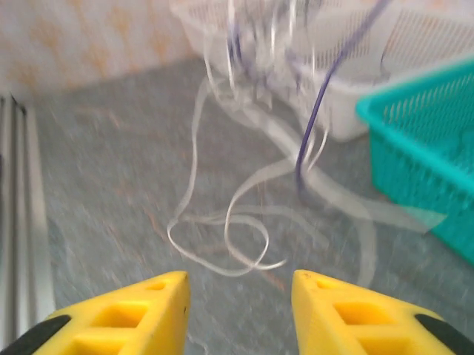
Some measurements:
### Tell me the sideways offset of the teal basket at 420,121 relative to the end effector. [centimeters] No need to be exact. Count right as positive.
22

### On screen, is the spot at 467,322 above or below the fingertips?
below

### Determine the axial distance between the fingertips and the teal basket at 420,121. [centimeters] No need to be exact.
28

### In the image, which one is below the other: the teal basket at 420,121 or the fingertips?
the fingertips

